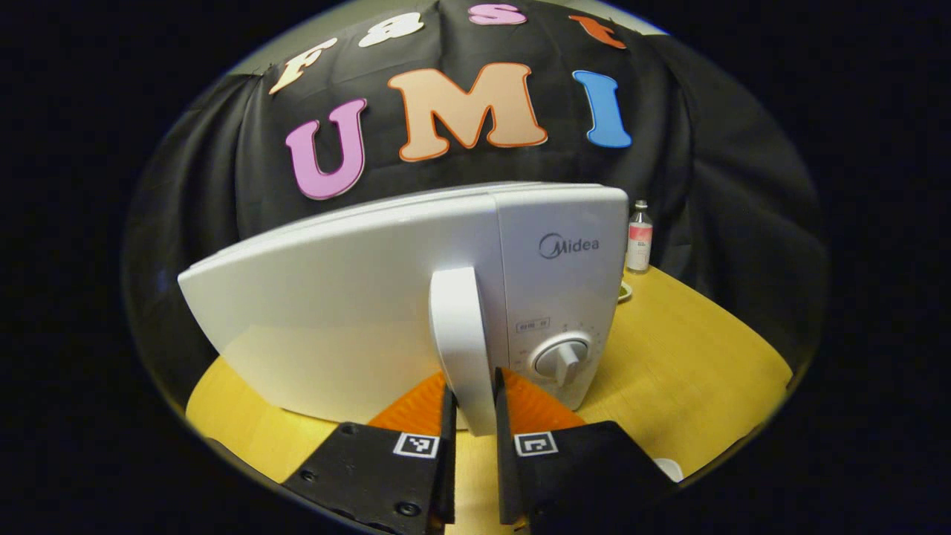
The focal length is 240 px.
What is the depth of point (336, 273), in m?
0.105
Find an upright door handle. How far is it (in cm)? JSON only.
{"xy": [456, 328], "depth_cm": 9.1}
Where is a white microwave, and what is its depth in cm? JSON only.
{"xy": [349, 297], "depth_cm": 11.1}
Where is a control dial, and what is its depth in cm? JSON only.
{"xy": [561, 360], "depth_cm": 13.1}
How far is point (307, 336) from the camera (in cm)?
12.2
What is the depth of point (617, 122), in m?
0.452
